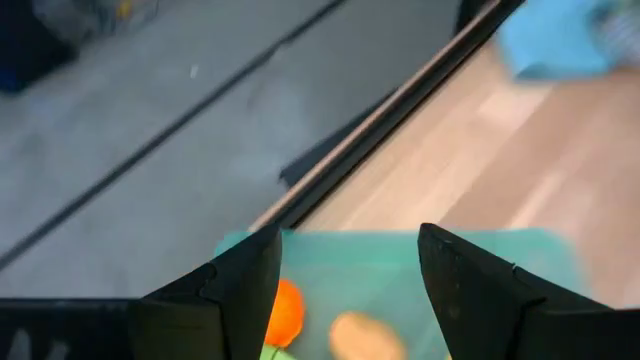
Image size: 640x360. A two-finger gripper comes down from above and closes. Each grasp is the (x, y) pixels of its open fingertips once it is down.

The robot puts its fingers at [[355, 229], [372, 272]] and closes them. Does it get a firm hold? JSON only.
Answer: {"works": true}

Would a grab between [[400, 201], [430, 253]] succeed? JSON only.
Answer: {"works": false, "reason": "misses"}

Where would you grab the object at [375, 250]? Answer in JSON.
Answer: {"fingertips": [[348, 229], [349, 272]]}

